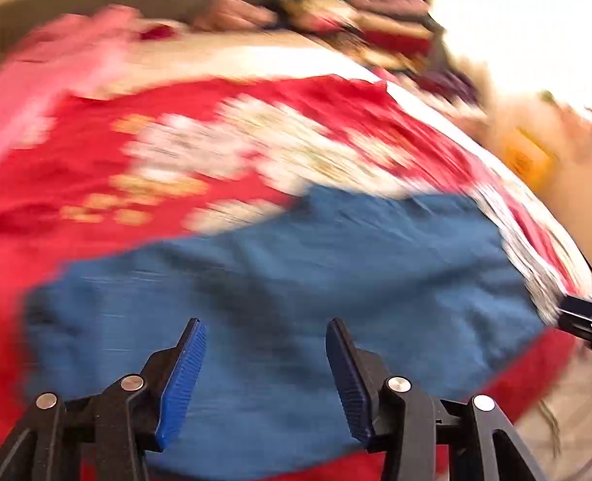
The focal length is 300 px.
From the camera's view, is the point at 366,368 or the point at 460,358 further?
the point at 460,358

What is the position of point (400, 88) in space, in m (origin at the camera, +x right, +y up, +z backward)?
(0.332, 0.466, -0.806)

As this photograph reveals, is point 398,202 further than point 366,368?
Yes

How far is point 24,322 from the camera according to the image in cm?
12.6

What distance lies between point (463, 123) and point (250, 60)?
1.150 metres

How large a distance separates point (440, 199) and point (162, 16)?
6.357 ft

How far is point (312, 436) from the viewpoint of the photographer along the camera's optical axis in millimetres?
161

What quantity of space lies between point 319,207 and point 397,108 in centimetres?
43.6

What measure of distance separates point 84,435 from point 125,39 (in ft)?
5.038

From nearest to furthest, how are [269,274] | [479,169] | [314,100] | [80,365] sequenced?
[80,365], [269,274], [479,169], [314,100]

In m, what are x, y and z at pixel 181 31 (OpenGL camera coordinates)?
(-0.616, 1.217, -1.325)

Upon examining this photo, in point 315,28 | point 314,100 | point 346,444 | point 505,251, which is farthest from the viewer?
point 315,28

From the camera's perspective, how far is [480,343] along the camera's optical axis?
0.219m

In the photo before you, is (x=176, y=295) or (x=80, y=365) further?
(x=176, y=295)

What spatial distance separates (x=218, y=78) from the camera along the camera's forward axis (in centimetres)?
52.0

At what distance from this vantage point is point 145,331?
6.68 inches

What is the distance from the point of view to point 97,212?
26.4 centimetres

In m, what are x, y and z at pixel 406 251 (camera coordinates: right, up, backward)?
(0.104, -0.009, -0.271)

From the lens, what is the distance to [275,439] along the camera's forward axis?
15.4 cm

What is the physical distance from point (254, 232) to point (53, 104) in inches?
22.22

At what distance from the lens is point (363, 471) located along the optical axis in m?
0.160

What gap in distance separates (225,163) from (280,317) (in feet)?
0.678

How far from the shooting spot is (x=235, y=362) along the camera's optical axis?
0.181m
